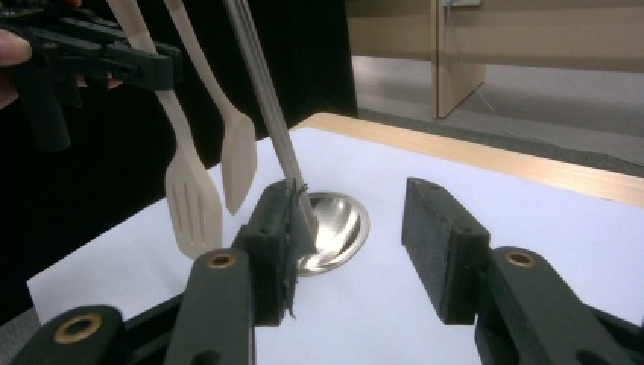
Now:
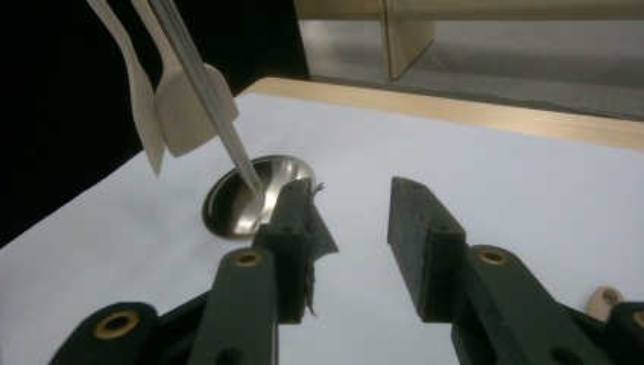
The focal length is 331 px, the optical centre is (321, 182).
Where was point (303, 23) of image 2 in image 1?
[354, 58]
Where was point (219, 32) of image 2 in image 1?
[276, 64]
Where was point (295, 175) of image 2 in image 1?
[347, 213]
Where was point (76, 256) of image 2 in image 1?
[133, 268]
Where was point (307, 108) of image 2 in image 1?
[359, 147]
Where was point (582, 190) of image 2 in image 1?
out of view
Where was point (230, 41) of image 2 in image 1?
[285, 73]
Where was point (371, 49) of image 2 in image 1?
[419, 87]
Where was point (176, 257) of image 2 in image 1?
hidden
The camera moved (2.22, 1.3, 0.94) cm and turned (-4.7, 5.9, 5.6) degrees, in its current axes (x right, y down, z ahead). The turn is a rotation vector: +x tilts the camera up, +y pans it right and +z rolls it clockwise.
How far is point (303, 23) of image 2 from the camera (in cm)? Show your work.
In image 1: (354, 58)
Lens distortion: small
With the camera's turn undone = (354, 58) rotated by (4.7, -5.9, -5.6) degrees = (306, 25)
Parallax in x = 306 - 303 = 3 px, too small to triangulate
Estimated depth ≈ 290.9 cm
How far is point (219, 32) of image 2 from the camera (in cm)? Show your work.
In image 1: (276, 64)
Lens distortion: small
With the camera's turn undone = (276, 64) rotated by (4.7, -5.9, -5.6) degrees = (225, 36)
Parallax in x = 225 - 219 = 6 px, too small to triangulate
Estimated depth ≈ 118.8 cm
